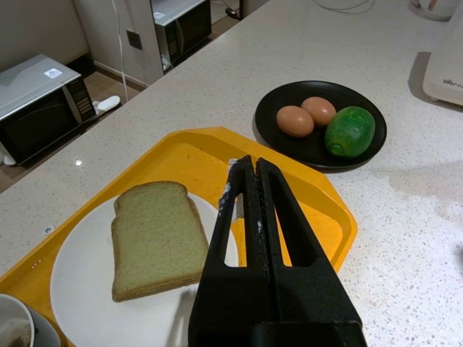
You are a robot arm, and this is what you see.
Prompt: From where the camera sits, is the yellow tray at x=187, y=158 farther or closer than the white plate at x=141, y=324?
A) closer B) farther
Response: B) farther

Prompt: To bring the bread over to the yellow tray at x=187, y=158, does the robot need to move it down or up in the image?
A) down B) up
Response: B) up

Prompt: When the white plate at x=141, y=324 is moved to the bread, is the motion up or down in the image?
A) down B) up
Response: B) up

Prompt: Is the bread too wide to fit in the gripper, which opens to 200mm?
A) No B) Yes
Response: A) No

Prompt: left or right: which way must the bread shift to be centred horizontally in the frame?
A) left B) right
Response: B) right

